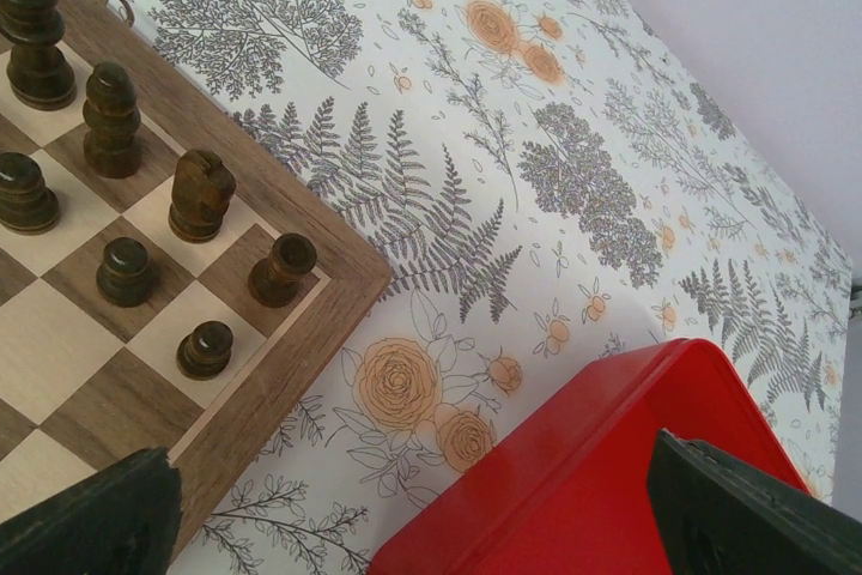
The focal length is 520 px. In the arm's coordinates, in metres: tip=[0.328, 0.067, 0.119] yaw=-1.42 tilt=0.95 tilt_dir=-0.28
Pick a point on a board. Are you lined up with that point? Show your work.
Board: pixel (47, 388)
Spot straight below the gripper: (278, 487)
Gap right in the picture: about -0.073 m
Gap up in the picture: about 0.024 m
Picture right, in the arm's axes = (cos(yaw), sin(yaw)) = (cos(-1.42), sin(-1.42)) = (0.150, -0.989)
Picture up, in the arm's axes = (-sin(yaw), cos(yaw)) = (0.989, 0.150)
Move = gap right * picture right + gap up * picture up = -0.073 * (0.150, -0.989) + 0.024 * (0.989, 0.150) = (0.013, 0.076) m
Goal = tip + move = (0.328, 0.067) + (0.013, 0.076) = (0.341, 0.143) m
Length of the move = sqrt(0.013^2 + 0.076^2) = 0.077 m
Lined up (within 0.02 m)? 0.077 >= 0.02, so no
